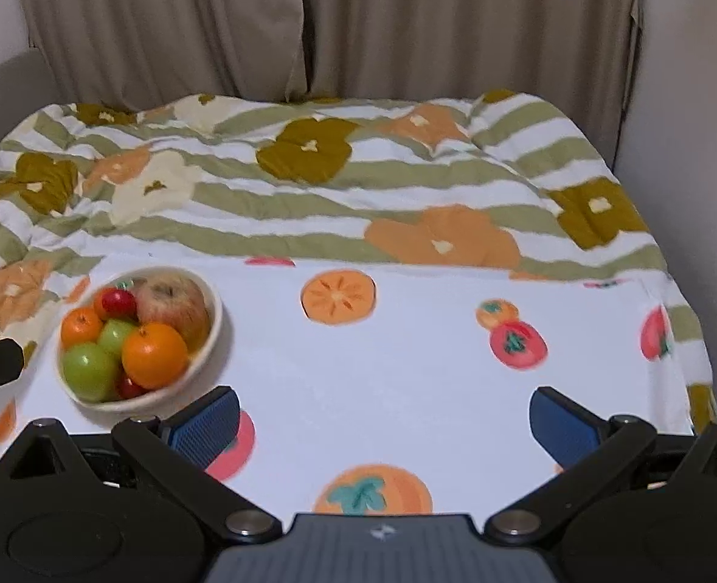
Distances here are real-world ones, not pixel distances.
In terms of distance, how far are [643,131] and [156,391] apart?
1400 millimetres

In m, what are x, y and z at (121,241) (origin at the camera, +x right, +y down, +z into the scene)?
(-0.524, -0.107, 0.903)

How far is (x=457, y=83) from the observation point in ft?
4.35

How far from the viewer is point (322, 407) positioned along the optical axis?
0.39 meters

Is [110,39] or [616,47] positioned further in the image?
[110,39]

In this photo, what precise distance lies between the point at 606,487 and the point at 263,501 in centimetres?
31.9

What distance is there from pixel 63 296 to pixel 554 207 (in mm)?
1042

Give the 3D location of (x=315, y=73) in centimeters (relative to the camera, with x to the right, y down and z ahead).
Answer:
(-13.5, -66.2, 127.2)

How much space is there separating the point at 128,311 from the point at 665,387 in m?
0.51

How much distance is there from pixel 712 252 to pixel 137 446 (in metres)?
1.13

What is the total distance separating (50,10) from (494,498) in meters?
1.94

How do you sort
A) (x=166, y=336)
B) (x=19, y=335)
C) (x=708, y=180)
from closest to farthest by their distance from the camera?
(x=166, y=336) → (x=19, y=335) → (x=708, y=180)

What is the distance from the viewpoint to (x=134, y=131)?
52.23 inches

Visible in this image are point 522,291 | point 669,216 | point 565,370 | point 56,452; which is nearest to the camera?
point 56,452

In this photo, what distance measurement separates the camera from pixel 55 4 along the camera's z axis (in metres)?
1.14

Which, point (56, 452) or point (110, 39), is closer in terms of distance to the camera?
point (56, 452)

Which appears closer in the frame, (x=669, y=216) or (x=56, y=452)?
(x=56, y=452)

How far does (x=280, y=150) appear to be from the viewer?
1.09m

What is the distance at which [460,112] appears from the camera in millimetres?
1241

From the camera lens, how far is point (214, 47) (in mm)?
1290

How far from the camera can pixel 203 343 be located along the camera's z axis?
434mm

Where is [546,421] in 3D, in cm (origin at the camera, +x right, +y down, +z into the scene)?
(5.4, 3.8, 12.0)

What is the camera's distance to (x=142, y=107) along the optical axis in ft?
4.87
